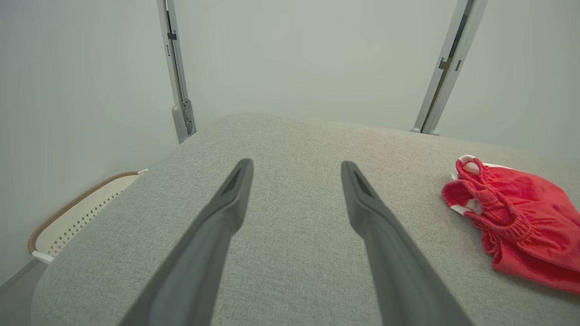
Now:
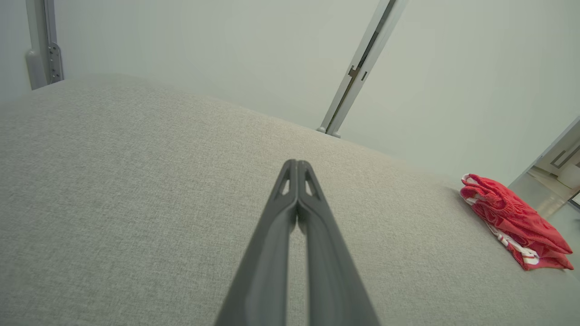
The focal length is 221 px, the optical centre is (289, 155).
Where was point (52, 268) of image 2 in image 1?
[251, 253]
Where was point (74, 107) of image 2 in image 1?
[226, 143]
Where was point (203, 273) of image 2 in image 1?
[353, 259]
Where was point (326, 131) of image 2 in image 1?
[421, 131]
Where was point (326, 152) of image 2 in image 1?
[434, 152]
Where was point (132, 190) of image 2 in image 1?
[284, 197]
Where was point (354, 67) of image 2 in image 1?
[445, 58]
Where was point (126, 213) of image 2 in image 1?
[285, 214]
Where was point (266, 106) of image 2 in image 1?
[353, 117]
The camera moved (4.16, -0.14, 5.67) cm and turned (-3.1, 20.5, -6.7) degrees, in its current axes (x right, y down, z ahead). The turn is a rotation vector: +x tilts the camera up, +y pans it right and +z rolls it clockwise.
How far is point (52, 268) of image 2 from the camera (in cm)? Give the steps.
Match in image 1: (251, 253)
Lens distortion: too large to triangulate
Depth by eye ≈ 14.7 cm
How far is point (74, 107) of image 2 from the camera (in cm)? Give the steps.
Match in image 1: (226, 143)
Lens distortion: too large to triangulate
Depth by eye ≈ 28.5 cm
